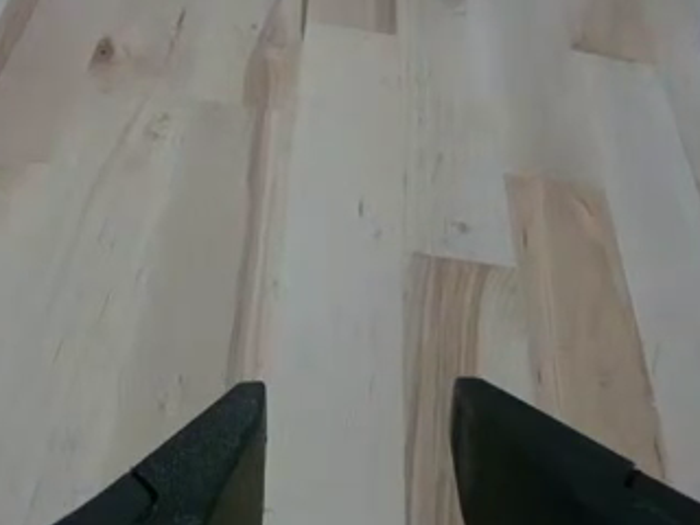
From where this photo was taken, how far away is the spot at (x=368, y=495)? Roughly is fine. roughly 20cm
From where this photo was taken, how far away is the spot at (x=434, y=162)? Roughly is fine. roughly 29cm
From where this photo was taken, how far away is the spot at (x=375, y=22)? Roughly is fine. roughly 34cm
From where this photo was taken, how far away is the spot at (x=388, y=257)? Roughly is fine. roughly 26cm
From where this photo was taken, how far away is the spot at (x=257, y=114)? Roughly is fine. roughly 29cm
